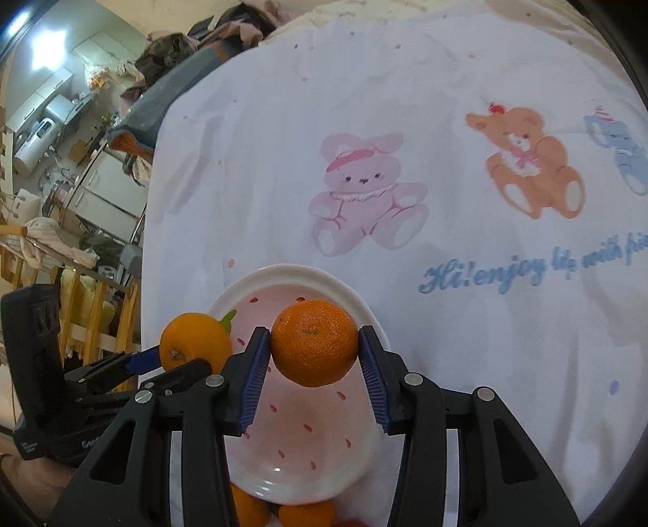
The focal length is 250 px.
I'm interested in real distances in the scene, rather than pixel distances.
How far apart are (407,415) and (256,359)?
0.057 m

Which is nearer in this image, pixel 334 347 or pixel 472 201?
pixel 334 347

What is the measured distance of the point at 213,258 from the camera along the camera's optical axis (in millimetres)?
280

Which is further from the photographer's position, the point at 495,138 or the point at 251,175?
the point at 251,175

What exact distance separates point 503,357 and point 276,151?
323 millimetres

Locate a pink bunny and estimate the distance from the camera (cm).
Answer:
(365, 195), 21.8 cm

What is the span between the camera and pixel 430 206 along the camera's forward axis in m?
0.178

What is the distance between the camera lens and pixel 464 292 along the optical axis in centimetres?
14.3

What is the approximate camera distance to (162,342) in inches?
6.29

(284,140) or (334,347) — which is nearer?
(334,347)

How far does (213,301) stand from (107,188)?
249.9cm

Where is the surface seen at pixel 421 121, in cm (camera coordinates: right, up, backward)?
(11.2, 15.6, -21.1)

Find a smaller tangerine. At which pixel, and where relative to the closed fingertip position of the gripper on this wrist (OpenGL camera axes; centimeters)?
(315, 343), offset (-0.1, 0.6, 2.7)

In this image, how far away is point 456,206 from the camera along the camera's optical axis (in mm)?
164

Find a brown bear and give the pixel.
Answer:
(531, 162)

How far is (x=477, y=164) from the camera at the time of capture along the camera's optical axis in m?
0.163

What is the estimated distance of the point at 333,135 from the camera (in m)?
0.265

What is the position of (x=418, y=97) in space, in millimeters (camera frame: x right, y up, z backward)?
(122, 201, -222)

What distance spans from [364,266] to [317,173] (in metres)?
0.122

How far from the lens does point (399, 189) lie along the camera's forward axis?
0.658 feet
